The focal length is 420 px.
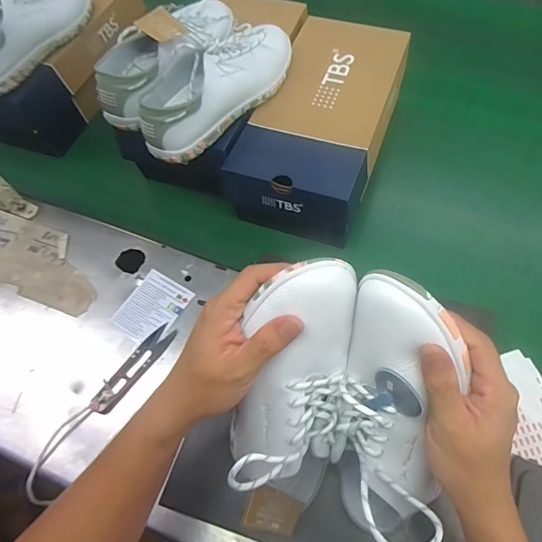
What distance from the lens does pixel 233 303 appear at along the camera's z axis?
1.014 feet

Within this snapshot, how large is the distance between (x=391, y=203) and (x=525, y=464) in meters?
0.37

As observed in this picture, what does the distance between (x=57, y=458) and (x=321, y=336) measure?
0.39 m

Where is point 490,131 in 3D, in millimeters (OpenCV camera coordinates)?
(371, -236, 658)

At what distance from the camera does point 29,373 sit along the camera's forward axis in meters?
0.56

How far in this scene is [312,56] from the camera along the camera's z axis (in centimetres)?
59.9

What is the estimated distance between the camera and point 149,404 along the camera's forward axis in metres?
0.33

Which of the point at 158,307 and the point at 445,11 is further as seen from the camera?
the point at 445,11

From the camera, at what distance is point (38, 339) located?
580mm

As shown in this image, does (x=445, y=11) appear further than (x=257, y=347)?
Yes

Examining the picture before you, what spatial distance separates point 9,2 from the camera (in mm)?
601

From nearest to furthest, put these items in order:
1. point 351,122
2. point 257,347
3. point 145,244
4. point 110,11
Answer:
1. point 257,347
2. point 351,122
3. point 145,244
4. point 110,11

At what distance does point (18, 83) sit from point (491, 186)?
0.71 meters

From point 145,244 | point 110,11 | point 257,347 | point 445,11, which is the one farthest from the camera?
point 445,11

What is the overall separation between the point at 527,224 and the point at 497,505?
1.412ft

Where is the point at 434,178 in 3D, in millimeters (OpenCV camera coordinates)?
(259, -147, 630)

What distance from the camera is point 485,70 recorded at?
2.387ft

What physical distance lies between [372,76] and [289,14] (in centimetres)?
19.8

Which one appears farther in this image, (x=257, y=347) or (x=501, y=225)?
(x=501, y=225)

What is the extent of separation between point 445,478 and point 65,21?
0.77m

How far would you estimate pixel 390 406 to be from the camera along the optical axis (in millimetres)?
296

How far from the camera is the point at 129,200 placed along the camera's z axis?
26.88 inches

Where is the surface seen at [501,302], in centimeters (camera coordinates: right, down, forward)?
(30.7, 3.9, 53.3)
